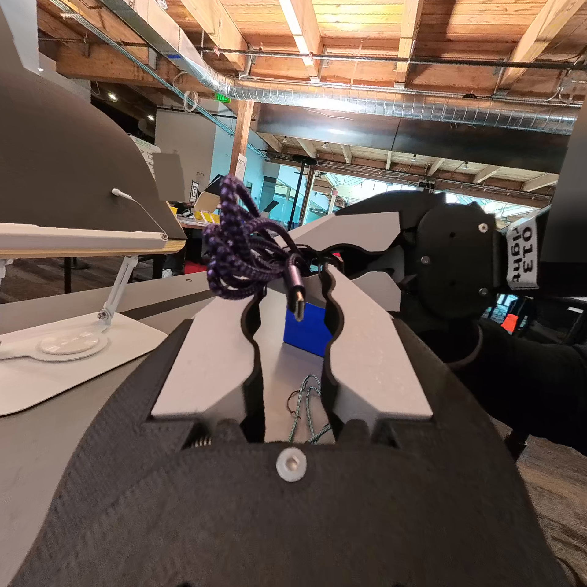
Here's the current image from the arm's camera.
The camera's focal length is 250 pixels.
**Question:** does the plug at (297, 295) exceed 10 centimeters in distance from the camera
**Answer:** no

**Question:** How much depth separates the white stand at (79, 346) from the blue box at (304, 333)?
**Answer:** approximately 15 centimeters

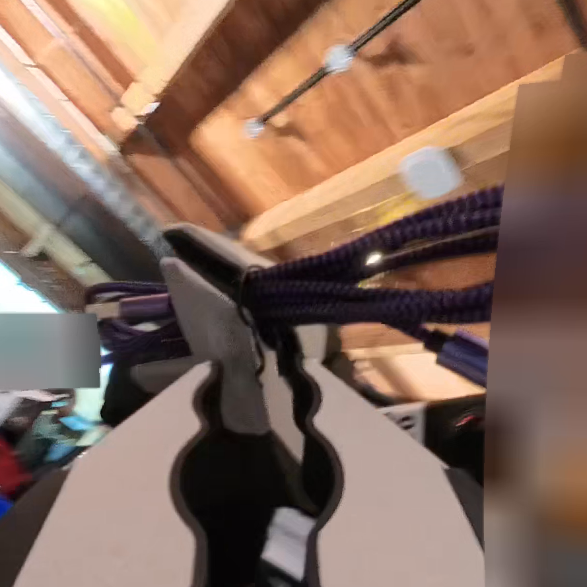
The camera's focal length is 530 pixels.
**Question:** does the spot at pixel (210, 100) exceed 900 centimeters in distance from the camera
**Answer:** no

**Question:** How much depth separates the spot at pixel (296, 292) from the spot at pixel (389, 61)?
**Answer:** approximately 299 centimeters

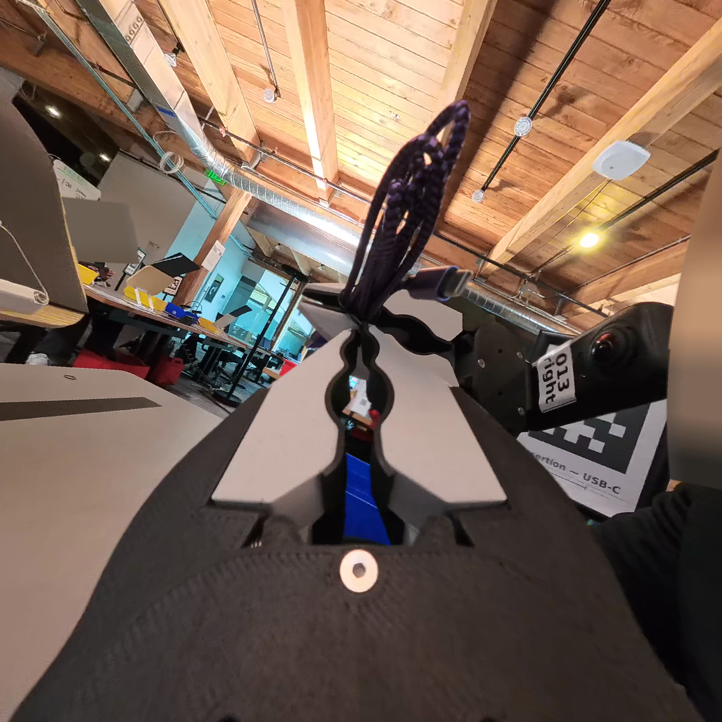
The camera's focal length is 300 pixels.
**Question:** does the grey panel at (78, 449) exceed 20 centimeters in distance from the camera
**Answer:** yes

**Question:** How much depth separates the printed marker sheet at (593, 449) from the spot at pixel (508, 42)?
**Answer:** approximately 150 centimeters

